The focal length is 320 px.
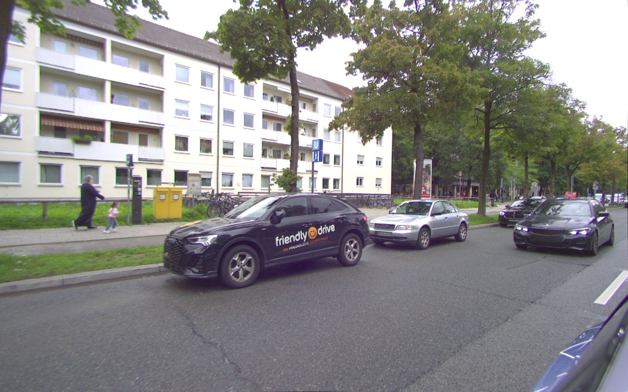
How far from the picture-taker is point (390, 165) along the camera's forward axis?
159 feet

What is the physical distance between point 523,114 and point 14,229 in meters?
21.7

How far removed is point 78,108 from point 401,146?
135ft

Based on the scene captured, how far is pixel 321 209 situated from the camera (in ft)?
22.9

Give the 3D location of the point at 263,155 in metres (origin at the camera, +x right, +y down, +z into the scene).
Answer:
(-4.86, -3.65, 33.72)

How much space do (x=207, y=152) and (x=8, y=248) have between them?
76.1 feet

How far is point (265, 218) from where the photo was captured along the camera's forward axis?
5.67 metres

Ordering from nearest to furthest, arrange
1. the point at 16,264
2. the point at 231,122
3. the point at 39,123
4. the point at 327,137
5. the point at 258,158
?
1. the point at 16,264
2. the point at 39,123
3. the point at 231,122
4. the point at 258,158
5. the point at 327,137

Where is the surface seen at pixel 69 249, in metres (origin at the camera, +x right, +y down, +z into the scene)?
(-5.52, 1.26, 7.46)

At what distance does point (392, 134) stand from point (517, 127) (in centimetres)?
2991

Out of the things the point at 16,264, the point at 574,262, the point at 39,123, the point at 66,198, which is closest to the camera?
the point at 16,264

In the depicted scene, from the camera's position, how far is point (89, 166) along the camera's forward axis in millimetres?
23914

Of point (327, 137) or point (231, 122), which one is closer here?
point (231, 122)

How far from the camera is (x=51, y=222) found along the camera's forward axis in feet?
34.1

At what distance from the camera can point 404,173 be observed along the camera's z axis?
52.7m

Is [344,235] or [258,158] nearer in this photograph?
[344,235]

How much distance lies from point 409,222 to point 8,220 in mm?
12105

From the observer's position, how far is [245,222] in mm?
5482

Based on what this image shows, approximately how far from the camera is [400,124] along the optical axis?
13.5m

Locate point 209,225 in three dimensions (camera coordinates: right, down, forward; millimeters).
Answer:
(-1643, 531, 5333)

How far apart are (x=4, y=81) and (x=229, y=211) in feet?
14.8

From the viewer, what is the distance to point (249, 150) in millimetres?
32586
